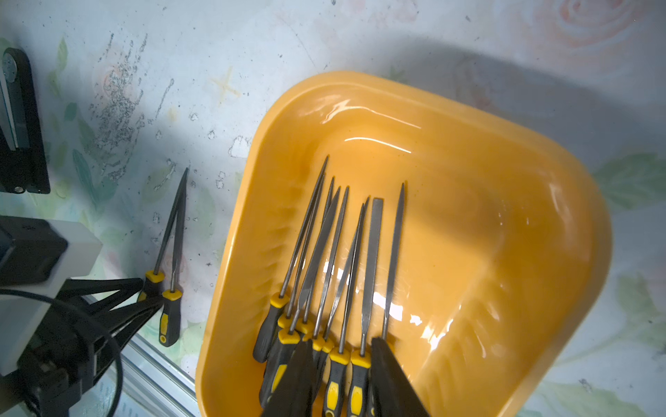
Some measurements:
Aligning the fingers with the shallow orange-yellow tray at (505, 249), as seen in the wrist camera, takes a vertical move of three millimetres up.
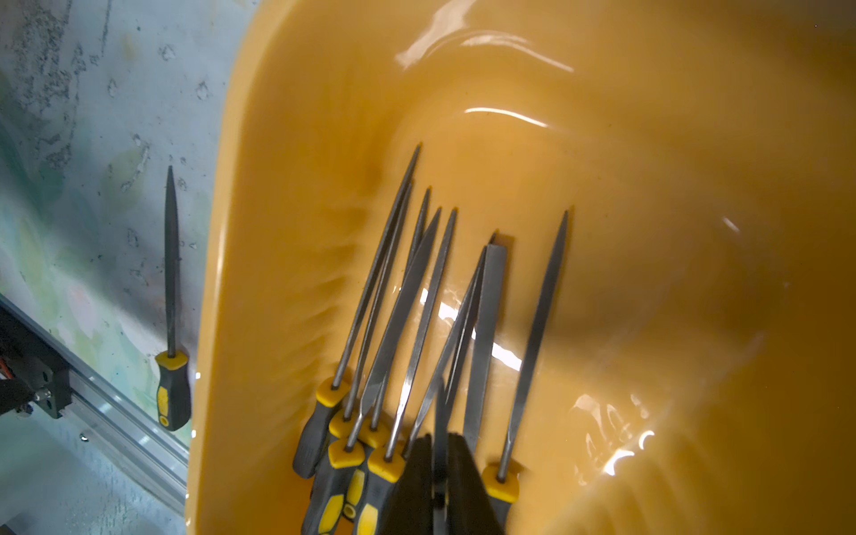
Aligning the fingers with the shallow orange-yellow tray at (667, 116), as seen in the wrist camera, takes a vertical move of eighty-eight millimetres up.
